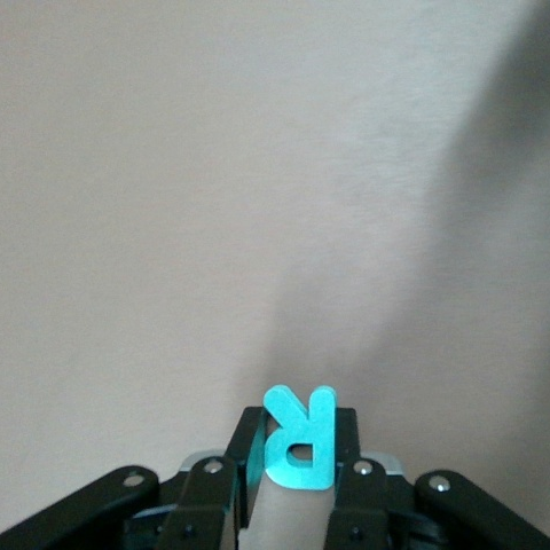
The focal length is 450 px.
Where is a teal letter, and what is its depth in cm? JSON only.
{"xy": [312, 429], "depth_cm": 15.1}
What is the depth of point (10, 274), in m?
0.18
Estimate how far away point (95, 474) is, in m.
0.17
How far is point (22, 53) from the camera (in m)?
0.19
